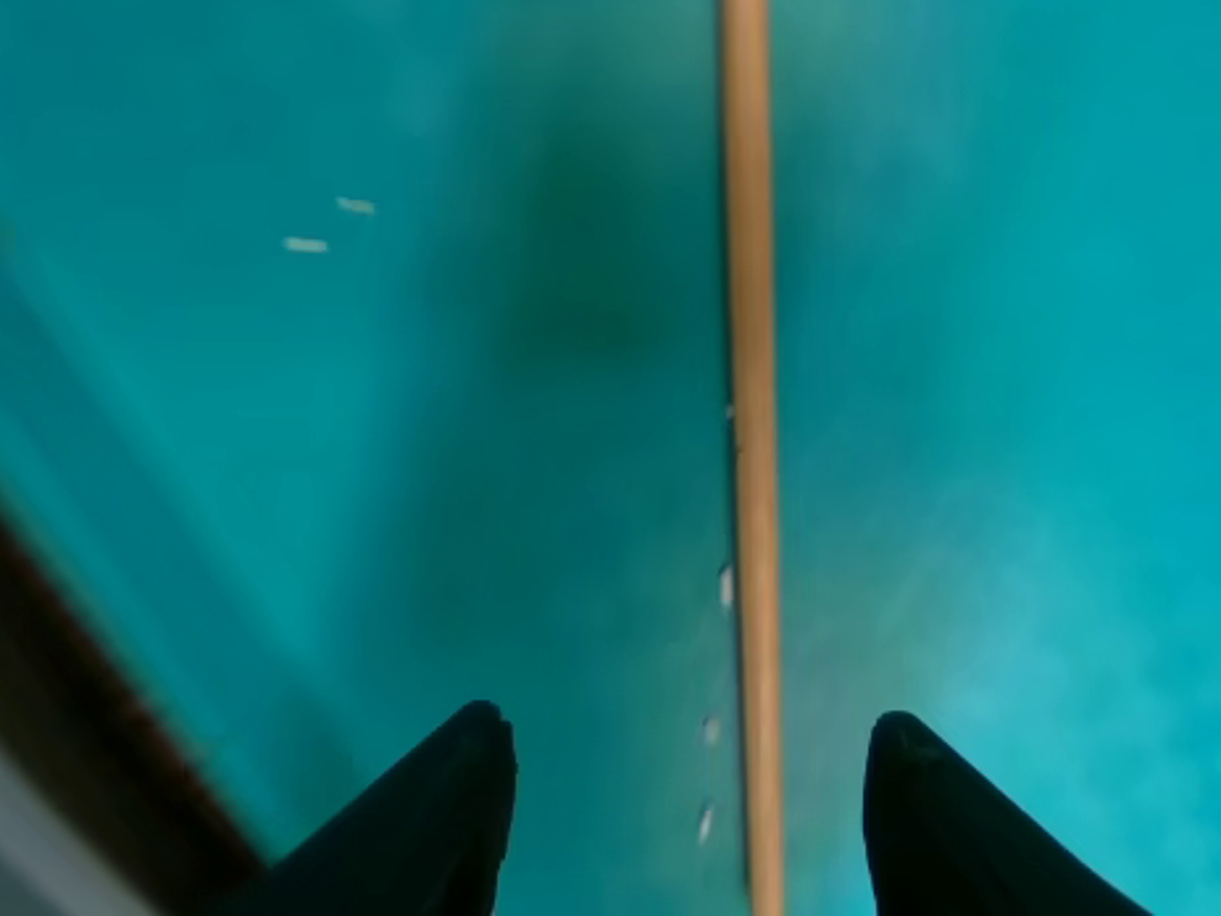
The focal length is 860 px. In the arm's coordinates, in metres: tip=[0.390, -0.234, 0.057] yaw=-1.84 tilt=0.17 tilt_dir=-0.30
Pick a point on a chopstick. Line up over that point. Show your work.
Chopstick: at (746, 443)
Where the gripper would land: (685, 559)
Gap right in the image ≈ 0.010 m
Gap up in the image ≈ 0.020 m
Image right, in the arm's axes = (cos(yaw), sin(yaw)) = (cos(-1.84), sin(-1.84)) = (-0.266, -0.964)
Image up, in the arm's axes = (-sin(yaw), cos(yaw)) = (0.964, -0.266)
Move = gap right × image right + gap up × image up = 0.010 × (-0.266, -0.964) + 0.020 × (0.964, -0.266) = (0.017, -0.015) m
New position = tip + move = (0.390, -0.234) + (0.017, -0.015) = (0.407, -0.249) m
Distance to move = √(0.017² + (-0.015)²) = 0.023 m
Lined up before the move (within 0.02 m)? 0.023 ≥ 0.02, so no
